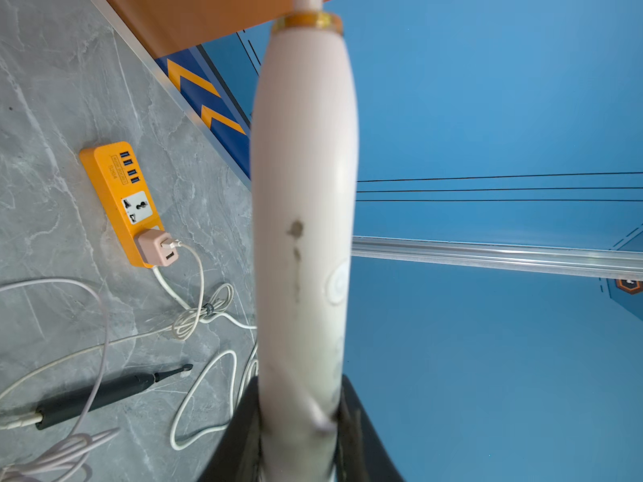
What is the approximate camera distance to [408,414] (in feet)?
2.115

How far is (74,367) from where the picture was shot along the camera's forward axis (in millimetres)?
311

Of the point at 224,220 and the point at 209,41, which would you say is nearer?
the point at 209,41

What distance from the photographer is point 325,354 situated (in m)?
0.065

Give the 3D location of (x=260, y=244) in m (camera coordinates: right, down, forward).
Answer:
(-0.014, 0.001, 0.060)

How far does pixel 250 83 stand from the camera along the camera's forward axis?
1.367ft

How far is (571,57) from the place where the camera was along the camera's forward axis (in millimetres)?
320

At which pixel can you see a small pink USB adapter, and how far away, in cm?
[155, 246], 32.6 cm

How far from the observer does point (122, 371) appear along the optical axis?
367 mm

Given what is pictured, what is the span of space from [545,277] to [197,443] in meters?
0.833

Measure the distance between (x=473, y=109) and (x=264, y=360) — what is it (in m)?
0.447

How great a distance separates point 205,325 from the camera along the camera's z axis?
20.32 inches

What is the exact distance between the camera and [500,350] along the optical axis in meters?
0.644

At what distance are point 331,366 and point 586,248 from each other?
80.9 centimetres

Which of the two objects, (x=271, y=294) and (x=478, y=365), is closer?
(x=271, y=294)

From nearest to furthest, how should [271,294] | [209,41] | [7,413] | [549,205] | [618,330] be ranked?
[271,294] → [7,413] → [209,41] → [549,205] → [618,330]

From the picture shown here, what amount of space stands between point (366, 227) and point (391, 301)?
0.201 m

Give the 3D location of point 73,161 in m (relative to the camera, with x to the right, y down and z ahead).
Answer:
(-0.295, -0.089, 0.296)
